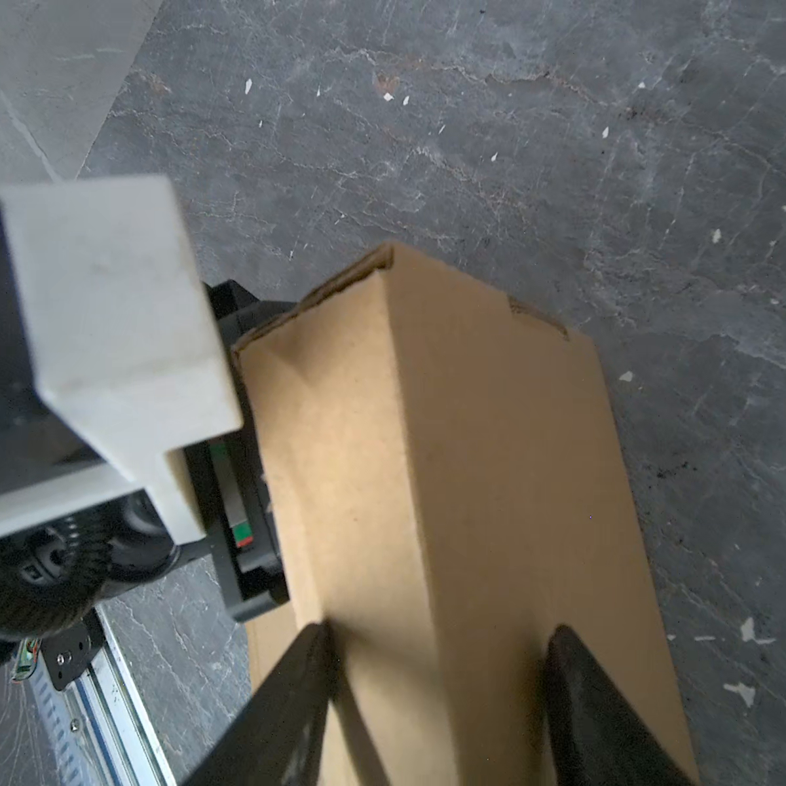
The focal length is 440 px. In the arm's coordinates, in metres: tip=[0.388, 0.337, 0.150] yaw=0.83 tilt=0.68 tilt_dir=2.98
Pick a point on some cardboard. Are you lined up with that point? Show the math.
Cardboard: at (456, 519)
Where the gripper would land if it went straight down: (435, 645)
Gap right in the picture ~ 0.008 m
Gap up in the picture ~ 0.027 m
Picture right, in the arm's axes = (cos(yaw), sin(yaw)) = (cos(0.83), sin(0.83)) = (0.675, 0.738)
Picture up, in the arm's axes = (-sin(yaw), cos(yaw)) = (-0.738, 0.675)
Move = gap right * picture right + gap up * picture up = 0.008 * (0.675, 0.738) + 0.027 * (-0.738, 0.675) = (-0.015, 0.024) m
Target = tip + move = (0.388, 0.337) + (-0.015, 0.024) = (0.373, 0.361) m
Distance to move = sqrt((-0.015)**2 + 0.024**2) = 0.028 m
Lined up (within 0.02 m)? 0.028 >= 0.02, so no
